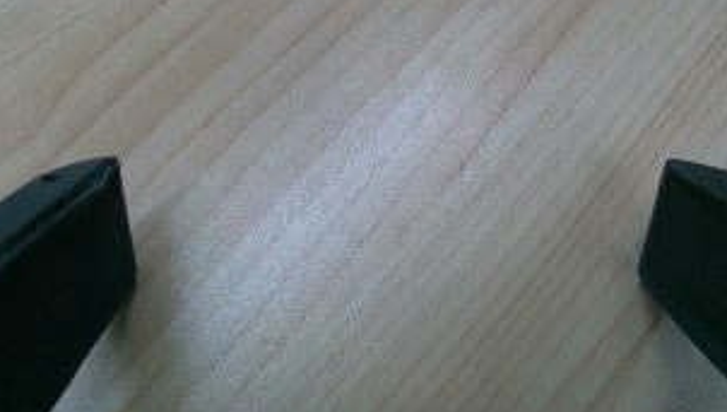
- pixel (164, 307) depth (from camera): 95 millimeters
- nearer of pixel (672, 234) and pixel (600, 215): pixel (672, 234)
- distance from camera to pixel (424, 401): 91 millimeters
